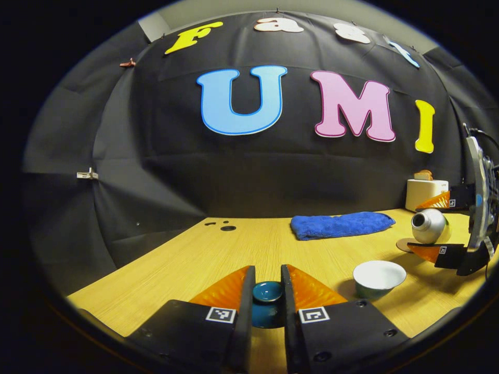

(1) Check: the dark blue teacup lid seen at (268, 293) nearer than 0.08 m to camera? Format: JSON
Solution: {"result": false}
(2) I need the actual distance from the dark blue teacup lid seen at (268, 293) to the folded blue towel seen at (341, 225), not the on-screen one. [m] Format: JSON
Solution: {"result_m": 0.429}
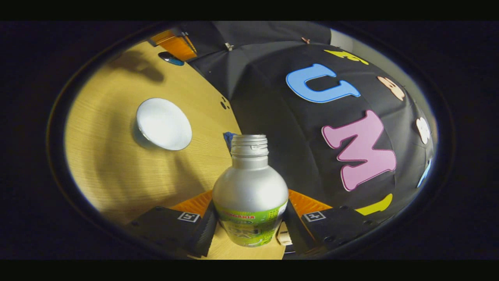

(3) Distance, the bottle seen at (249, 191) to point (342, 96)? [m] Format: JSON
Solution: {"result_m": 0.583}
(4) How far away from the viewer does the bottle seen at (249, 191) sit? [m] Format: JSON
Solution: {"result_m": 0.079}
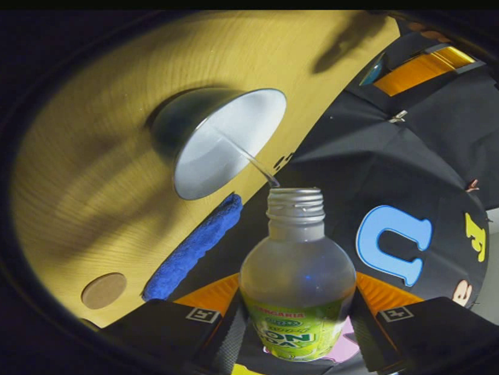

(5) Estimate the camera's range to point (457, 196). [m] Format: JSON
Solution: {"result_m": 0.373}
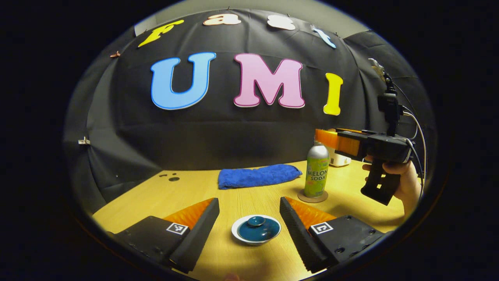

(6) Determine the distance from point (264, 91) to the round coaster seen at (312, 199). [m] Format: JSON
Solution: {"result_m": 0.534}
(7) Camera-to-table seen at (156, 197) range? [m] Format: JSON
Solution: {"result_m": 0.304}
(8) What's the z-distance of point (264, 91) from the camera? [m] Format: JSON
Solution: {"result_m": 0.534}
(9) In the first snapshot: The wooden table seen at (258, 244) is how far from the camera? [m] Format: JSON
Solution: {"result_m": 0.415}
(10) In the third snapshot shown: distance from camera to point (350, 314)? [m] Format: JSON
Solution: {"result_m": 0.079}
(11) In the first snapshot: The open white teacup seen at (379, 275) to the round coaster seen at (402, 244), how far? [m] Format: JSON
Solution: {"result_m": 0.221}
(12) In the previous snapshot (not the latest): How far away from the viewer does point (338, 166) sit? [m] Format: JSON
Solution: {"result_m": 0.584}
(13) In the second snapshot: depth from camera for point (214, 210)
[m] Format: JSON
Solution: {"result_m": 0.088}
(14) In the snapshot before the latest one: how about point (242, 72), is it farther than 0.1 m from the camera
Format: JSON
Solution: {"result": true}
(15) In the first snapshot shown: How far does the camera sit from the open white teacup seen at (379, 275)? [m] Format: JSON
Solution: {"result_m": 0.157}
